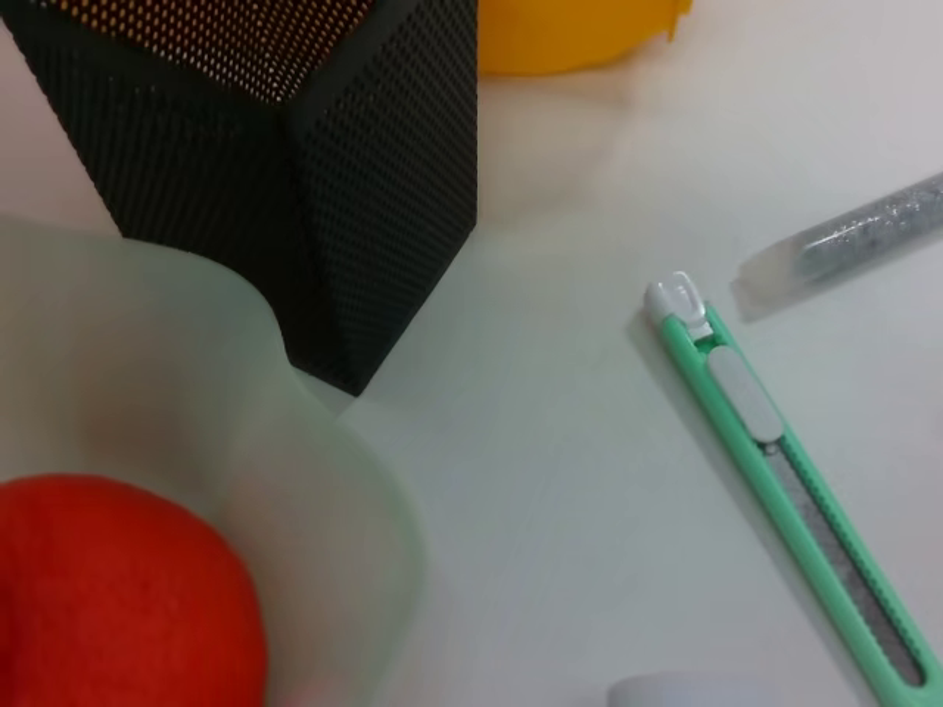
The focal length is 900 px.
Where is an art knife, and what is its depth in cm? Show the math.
Location: (783, 486)
Edge pixels: (763, 515), (822, 479)
Size in pixels = √((822 - 763)² + (515 - 479)²) = 69 px
Actual size ≈ 1.7 cm
Depth = focal length · actual size / size in pixels = 900 · 1.7 / 69 = 22.2 cm
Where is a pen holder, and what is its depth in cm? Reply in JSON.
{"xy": [295, 192], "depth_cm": 17.8}
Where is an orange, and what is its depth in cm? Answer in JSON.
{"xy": [120, 588], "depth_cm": 17.6}
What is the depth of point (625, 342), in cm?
26.3
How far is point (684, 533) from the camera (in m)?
0.234
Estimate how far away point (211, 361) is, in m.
0.207
